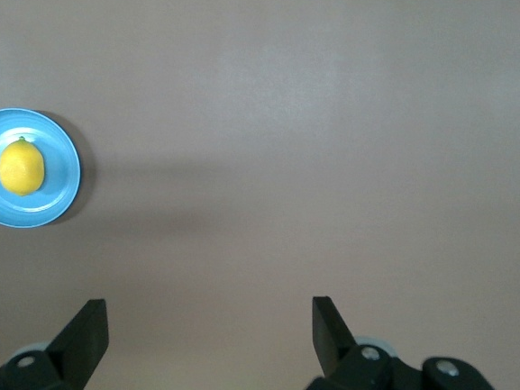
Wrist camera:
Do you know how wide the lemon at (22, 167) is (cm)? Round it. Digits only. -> 8
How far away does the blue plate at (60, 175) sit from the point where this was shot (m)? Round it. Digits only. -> 0.58
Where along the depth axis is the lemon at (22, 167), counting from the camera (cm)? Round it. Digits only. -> 53
